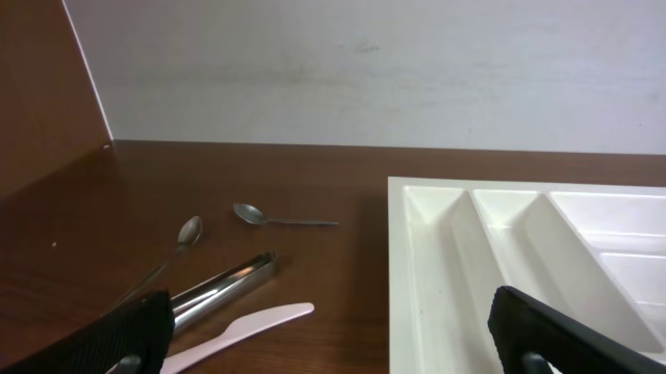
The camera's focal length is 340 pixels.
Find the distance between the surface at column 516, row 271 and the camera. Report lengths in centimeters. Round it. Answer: 34
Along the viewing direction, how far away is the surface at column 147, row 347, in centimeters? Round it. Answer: 8
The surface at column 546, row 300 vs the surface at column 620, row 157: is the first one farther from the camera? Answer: no
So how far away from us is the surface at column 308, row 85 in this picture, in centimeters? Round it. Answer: 58
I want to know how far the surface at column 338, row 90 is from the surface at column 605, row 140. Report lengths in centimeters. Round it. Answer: 45
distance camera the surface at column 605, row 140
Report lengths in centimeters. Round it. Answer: 56
